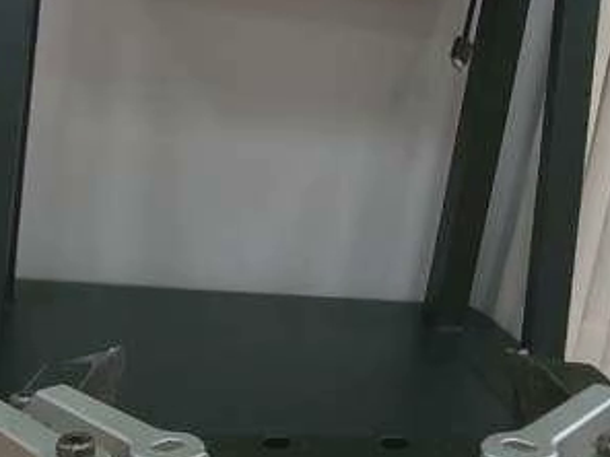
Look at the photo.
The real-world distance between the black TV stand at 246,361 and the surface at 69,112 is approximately 14 inches.
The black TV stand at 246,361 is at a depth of 32 inches.
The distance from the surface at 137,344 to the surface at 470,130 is 17 inches.
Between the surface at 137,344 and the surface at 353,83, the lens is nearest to the surface at 137,344.
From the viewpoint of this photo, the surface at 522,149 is 41 inches away.
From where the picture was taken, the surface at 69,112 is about 37 inches away.
